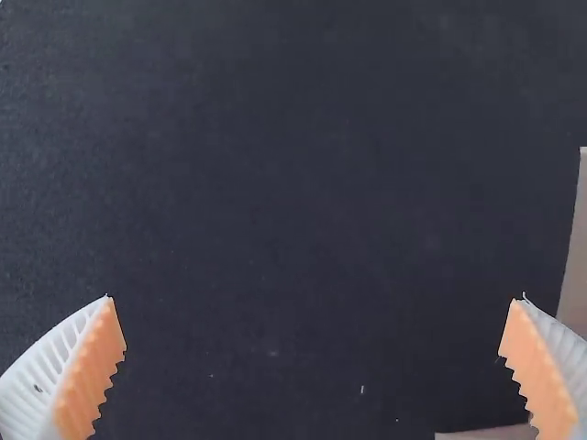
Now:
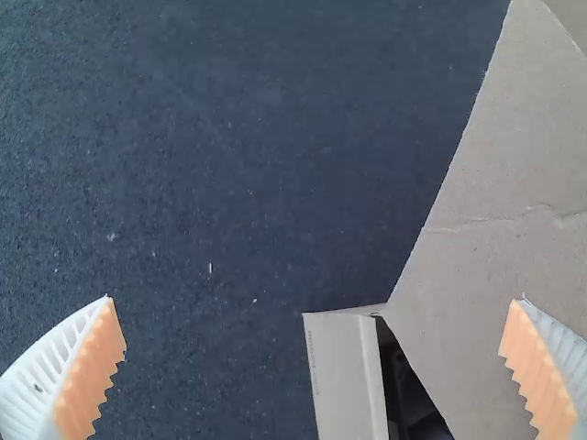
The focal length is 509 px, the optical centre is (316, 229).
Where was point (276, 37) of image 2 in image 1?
[435, 181]
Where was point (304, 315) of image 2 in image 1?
[436, 434]
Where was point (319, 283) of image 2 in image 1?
[453, 410]
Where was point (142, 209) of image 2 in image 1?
[306, 332]
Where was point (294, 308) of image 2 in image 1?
[430, 430]
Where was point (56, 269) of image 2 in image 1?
[213, 375]
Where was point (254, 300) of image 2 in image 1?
[398, 421]
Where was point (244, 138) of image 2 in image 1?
[404, 278]
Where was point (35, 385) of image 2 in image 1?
on the gripper
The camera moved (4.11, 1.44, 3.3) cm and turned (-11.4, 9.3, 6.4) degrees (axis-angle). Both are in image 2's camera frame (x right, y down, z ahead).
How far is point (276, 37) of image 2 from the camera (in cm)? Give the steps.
Same point in image 1: (435, 181)
Lens distortion: too large to triangulate
Depth ≈ 28.1 cm
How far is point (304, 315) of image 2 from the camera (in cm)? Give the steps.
Same point in image 1: (436, 434)
Lens distortion: too large to triangulate
Depth ≈ 25.2 cm
